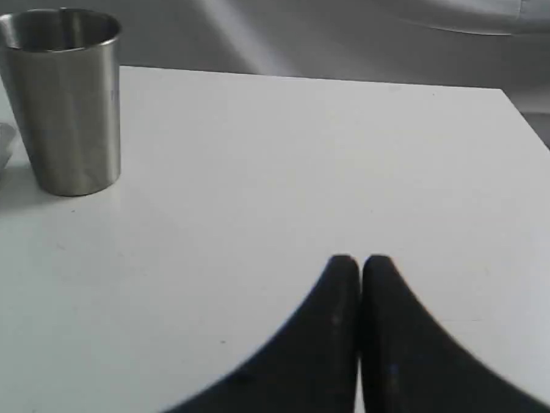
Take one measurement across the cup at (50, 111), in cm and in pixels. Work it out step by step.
Physical size ≈ 13.9 cm
Edges: (50, 9), (50, 192)
Size in pixels = 192 − 9 = 183 px
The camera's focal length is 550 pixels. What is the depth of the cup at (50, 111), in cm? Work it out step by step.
Distance = focal length × physical size ÷ size in pixels = 550 × 13.9 ÷ 183 = 41.8 cm
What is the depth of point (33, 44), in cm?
41.1
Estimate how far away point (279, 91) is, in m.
0.640
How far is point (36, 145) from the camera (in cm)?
39.7
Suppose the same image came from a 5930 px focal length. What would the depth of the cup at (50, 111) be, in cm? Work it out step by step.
Distance = focal length × physical size ÷ size in pixels = 5930 × 13.9 ÷ 183 = 450.4 cm
